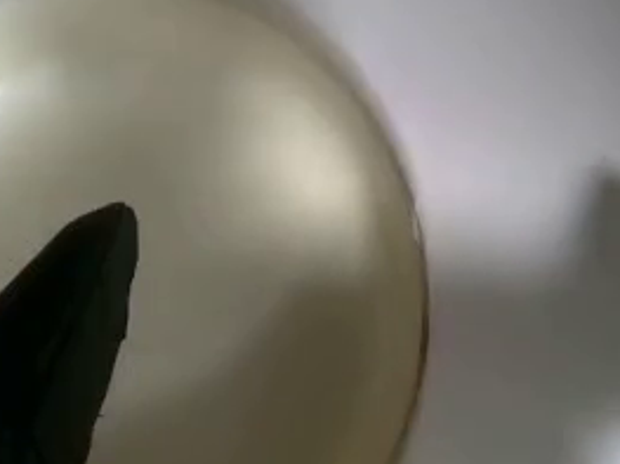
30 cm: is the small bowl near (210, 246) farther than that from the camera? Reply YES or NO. NO
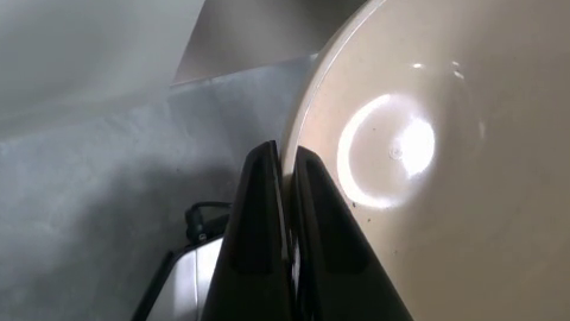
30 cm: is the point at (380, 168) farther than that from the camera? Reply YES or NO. NO
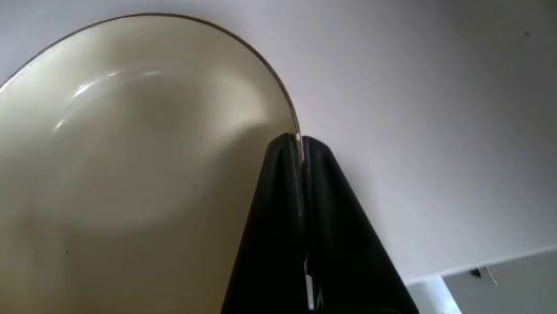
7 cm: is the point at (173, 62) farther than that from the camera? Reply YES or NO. YES
